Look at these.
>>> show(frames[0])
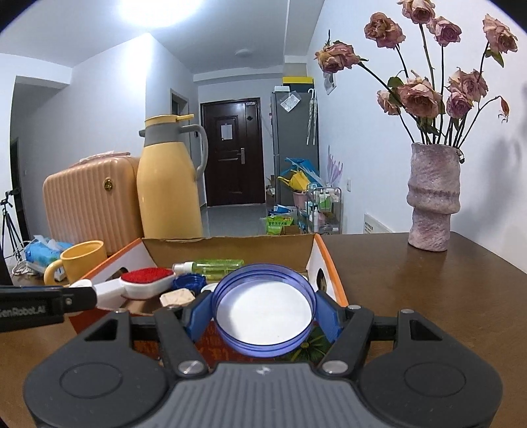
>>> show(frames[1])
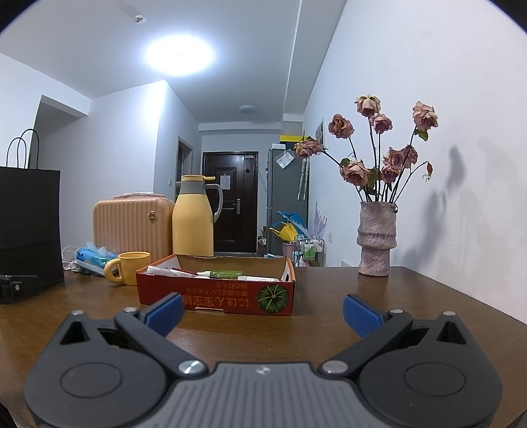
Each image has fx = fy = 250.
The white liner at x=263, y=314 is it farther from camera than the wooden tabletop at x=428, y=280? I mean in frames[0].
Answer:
no
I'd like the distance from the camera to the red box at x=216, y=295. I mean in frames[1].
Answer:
~0.46 m
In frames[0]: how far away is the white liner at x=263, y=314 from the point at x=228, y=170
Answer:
~4.69 m
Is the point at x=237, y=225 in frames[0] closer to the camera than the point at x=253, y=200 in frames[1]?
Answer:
yes
